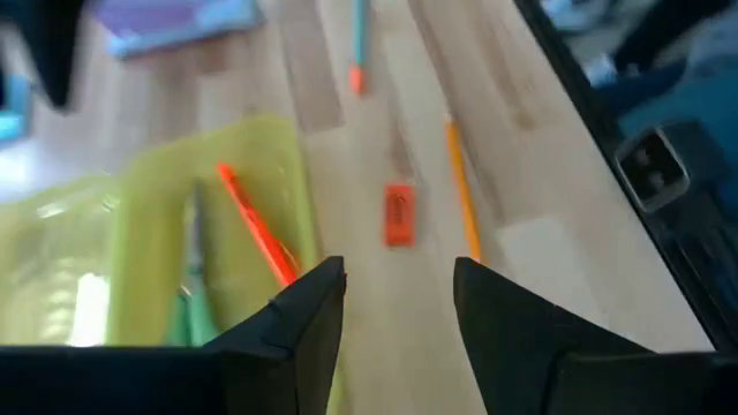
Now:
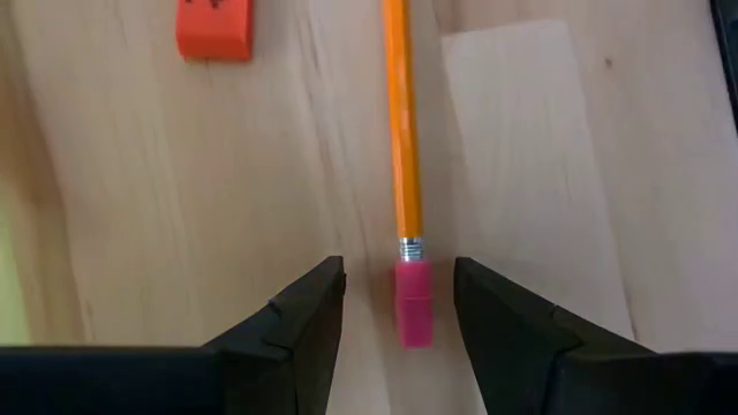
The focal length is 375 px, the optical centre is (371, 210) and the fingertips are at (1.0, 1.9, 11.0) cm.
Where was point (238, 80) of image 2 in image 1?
[408, 256]
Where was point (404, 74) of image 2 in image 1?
[478, 254]
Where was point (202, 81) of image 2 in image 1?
[394, 259]
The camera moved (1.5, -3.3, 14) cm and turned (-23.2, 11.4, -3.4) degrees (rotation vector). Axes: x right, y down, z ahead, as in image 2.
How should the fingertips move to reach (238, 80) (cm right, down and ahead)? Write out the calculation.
Same point in image 1: (408, 256)
Lens distortion: small
Without the rotation = (408, 256) rotated by (23.2, -11.4, 3.4) degrees = (334, 100)
Disparity in x = 334 - 238 = 96 px
Pixels from centre = 334 - 371 = -37 px
Depth = (focal length × move right - pixels from centre × move ahead) / disparity = (375 × 1.5 - (-37) × 14) / 96 = (562.5 - (-518)) / 96 = 1080.5 / 96 = 11.3 cm
Right of the camera = (x - centre x) × depth / focal length = (238 - 371) × 11.3 / 375 = -4.0 cm
Down from the camera = (y - centre y) × depth / focal length = (80 - 210) × 11.3 / 375 = -3.9 cm
From the fingertips = (right, down, depth) - fingertips = (-4.0, -3.9, 11.3) - (1.0, 1.9, 11.0) = (-5.0, -5.8, 0.3) cm
Between the fingers? no
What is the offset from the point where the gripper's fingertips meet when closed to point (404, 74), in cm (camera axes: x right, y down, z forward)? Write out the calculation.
Same point in image 1: (478, 254)
Lens distortion: small, but there's too little parallax to triangulate reliably
Depth ≈ 11.0 cm
Right of the camera = (x - centre x) × depth / focal length = (404 - 371) × 11.0 / 375 = 1.0 cm
Down from the camera = (y - centre y) × depth / focal length = (74 - 210) × 11.0 / 375 = -4.0 cm
From the fingertips = (right, down, depth) - fingertips = (1.0, -4.0, 11.0) - (1.0, 1.9, 11.0) = (0.0, -5.9, 0.0) cm
Between the fingers? no
